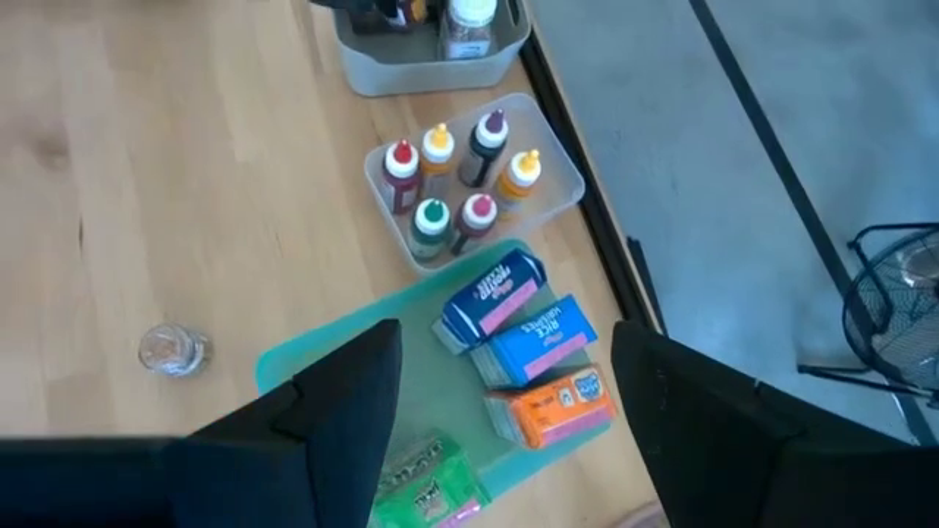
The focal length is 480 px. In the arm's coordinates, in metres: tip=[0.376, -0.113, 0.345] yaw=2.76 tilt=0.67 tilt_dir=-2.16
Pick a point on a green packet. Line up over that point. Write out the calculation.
Green packet: at (426, 477)
Spot straight below the gripper: (416, 389)
Offset right in the picture ~ 0.000 m
Offset up in the picture ~ -0.060 m
Picture right, in the arm's axes = (cos(yaw), sin(yaw)) = (cos(2.76), sin(2.76)) = (-0.928, 0.372)
Picture up, in the arm's axes = (-sin(yaw), cos(yaw)) = (-0.372, -0.928)
Move = offset right * picture right + offset up * picture up = 0.000 * (-0.928, 0.372) + (-0.060) * (-0.372, -0.928) = (0.022, 0.056) m
New position = tip + move = (0.376, -0.113) + (0.022, 0.056) = (0.398, -0.057) m
Distance to move = sqrt(0.022**2 + 0.056**2) = 0.060 m
Lined up to begin with (within 0.02 m)? 0.060 >= 0.02, so no
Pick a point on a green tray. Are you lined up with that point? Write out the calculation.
Green tray: at (423, 363)
Spot straight below the gripper: (416, 389)
Offset right in the picture ~ 0.005 m
Offset up in the picture ~ 0.025 m
Picture right, in the arm's axes = (cos(yaw), sin(yaw)) = (cos(2.76), sin(2.76)) = (-0.928, 0.372)
Picture up, in the arm's axes = (-sin(yaw), cos(yaw)) = (-0.372, -0.928)
Move = offset right * picture right + offset up * picture up = 0.005 * (-0.928, 0.372) + 0.025 * (-0.372, -0.928) = (-0.014, -0.021) m
New position = tip + move = (0.376, -0.113) + (-0.014, -0.021) = (0.362, -0.134) m
Distance to move = sqrt((-0.014)**2 + (-0.021)**2) = 0.025 m
Lined up (within 0.02 m)? 0.025 >= 0.02, so no
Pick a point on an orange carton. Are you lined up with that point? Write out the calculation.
Orange carton: at (555, 404)
Spot straight below the gripper: (416, 389)
Offset right in the picture ~ 0.091 m
Offset up in the picture ~ -0.013 m
Picture right, in the arm's axes = (cos(yaw), sin(yaw)) = (cos(2.76), sin(2.76)) = (-0.928, 0.372)
Picture up, in the arm's axes = (-sin(yaw), cos(yaw)) = (-0.372, -0.928)
Move = offset right * picture right + offset up * picture up = 0.091 * (-0.928, 0.372) + (-0.013) * (-0.372, -0.928) = (-0.080, 0.046) m
New position = tip + move = (0.376, -0.113) + (-0.080, 0.046) = (0.296, -0.067) m
Distance to move = sqrt((-0.080)**2 + 0.046**2) = 0.092 m
Lined up (within 0.02 m)? 0.092 >= 0.02, so no
